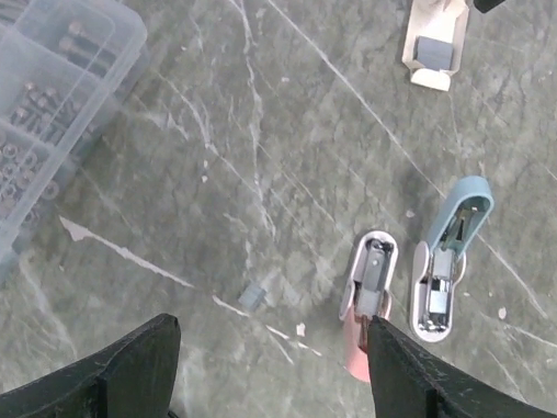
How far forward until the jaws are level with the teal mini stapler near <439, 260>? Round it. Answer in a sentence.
Looking down the gripper's axis, the fingertips are behind the teal mini stapler near <439, 260> by 5 in.
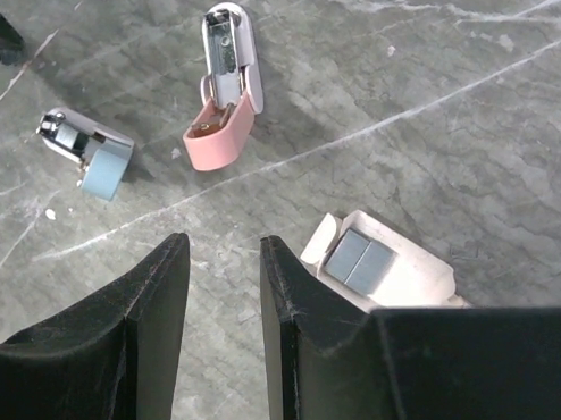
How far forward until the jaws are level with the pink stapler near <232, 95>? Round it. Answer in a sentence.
Looking down the gripper's axis, the fingertips are behind the pink stapler near <232, 95> by 5 in.
